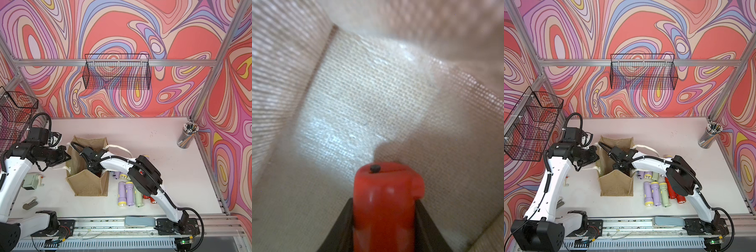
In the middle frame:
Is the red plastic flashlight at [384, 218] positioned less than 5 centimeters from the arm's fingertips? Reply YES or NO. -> YES
